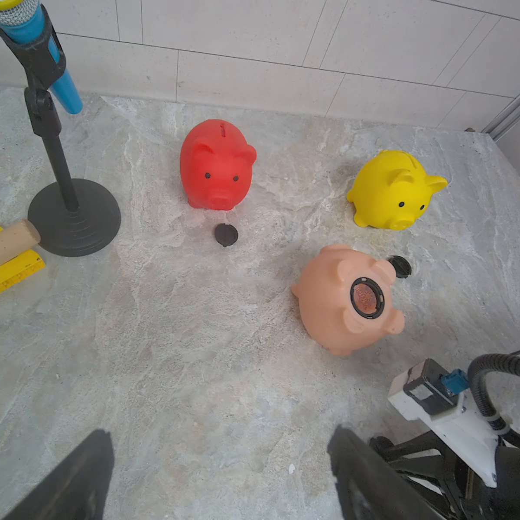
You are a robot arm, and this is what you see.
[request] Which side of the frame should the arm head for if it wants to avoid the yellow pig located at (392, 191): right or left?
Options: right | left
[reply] left
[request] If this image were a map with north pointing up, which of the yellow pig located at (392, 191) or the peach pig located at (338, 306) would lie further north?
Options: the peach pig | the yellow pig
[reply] the yellow pig
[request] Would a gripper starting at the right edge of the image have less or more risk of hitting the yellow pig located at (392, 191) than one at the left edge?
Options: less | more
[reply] more
